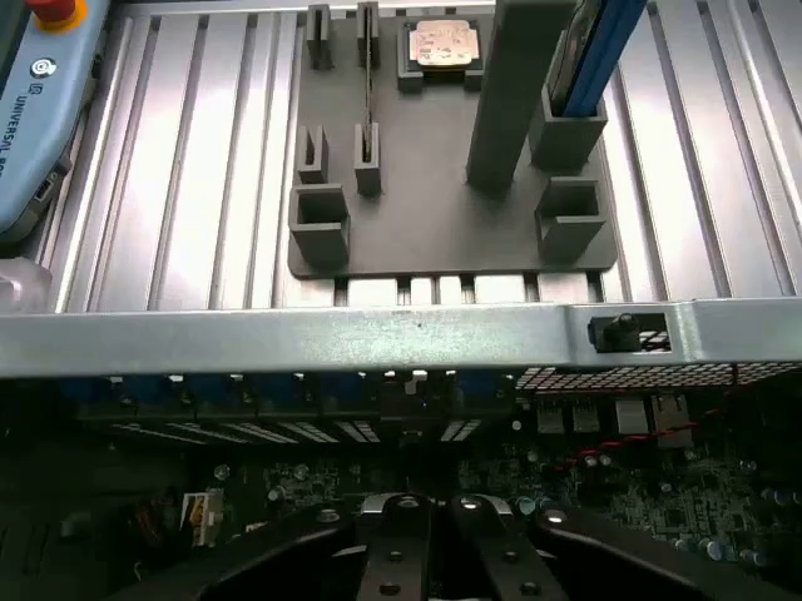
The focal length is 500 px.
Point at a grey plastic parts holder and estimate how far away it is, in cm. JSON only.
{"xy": [318, 207], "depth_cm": 30.0}
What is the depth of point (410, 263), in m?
0.315
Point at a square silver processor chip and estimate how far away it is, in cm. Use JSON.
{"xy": [441, 44], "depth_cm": 35.8}
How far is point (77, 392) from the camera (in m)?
0.153
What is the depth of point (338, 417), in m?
0.163
